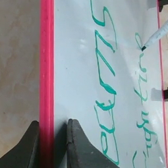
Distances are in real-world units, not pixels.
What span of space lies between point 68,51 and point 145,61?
0.193 m

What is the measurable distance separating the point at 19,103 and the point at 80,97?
0.213 metres

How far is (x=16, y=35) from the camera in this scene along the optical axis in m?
0.375

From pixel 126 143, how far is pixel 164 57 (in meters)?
0.243

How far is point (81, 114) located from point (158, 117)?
23.0cm

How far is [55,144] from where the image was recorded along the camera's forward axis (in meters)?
0.129

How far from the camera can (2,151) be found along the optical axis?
0.340 metres

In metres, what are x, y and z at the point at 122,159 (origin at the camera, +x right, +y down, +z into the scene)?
(0.030, 0.059, 0.225)

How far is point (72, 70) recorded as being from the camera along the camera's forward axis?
0.156m

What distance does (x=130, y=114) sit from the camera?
25.6 centimetres

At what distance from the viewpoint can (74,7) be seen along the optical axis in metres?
0.166

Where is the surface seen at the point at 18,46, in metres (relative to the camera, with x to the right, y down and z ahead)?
(-0.088, -0.050, 0.373)

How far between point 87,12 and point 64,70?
5.5cm

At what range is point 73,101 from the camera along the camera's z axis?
0.153 metres

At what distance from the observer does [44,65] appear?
0.444ft

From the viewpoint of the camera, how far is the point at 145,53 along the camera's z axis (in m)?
0.334

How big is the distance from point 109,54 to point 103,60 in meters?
0.016

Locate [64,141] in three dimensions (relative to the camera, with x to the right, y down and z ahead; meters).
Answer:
(-0.010, 0.028, 0.137)
